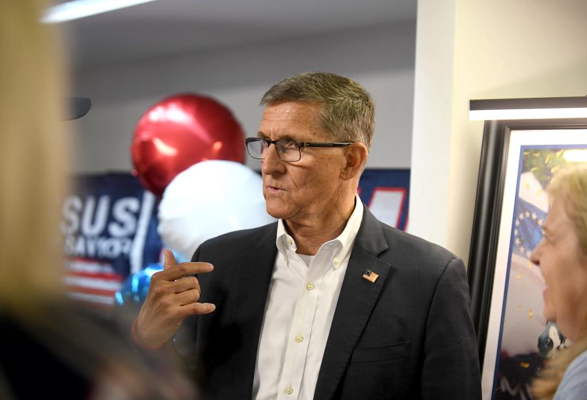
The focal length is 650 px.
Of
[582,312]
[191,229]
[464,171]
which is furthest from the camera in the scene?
[191,229]

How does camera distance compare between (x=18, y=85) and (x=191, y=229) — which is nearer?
(x=18, y=85)

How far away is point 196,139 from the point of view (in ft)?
9.53

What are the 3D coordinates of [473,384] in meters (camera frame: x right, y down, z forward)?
(0.40, 0.41, 1.43)

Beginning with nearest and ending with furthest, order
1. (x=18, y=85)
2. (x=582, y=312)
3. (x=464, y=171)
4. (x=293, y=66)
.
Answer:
1. (x=18, y=85)
2. (x=582, y=312)
3. (x=464, y=171)
4. (x=293, y=66)

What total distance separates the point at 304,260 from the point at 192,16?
2573mm

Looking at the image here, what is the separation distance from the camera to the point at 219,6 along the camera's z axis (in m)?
3.51

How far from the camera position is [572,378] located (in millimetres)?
1406

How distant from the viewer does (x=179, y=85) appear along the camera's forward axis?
4716 millimetres

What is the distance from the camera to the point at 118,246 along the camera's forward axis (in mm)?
4832

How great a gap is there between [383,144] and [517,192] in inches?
80.7

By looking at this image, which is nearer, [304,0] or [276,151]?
[276,151]

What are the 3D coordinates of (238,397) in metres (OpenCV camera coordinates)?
(-0.12, 0.44, 1.43)

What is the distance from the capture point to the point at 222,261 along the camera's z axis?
1.62 meters

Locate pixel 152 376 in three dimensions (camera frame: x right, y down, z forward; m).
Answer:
(-0.11, 0.13, 0.49)

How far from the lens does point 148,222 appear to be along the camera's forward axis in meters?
4.70

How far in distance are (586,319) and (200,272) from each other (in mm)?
854

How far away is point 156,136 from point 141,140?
74 millimetres

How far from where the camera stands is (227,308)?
1.54 metres

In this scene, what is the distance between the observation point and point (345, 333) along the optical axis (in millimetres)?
1409

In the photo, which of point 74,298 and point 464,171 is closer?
point 74,298

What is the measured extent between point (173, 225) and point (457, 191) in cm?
116

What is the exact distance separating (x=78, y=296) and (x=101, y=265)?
462 cm
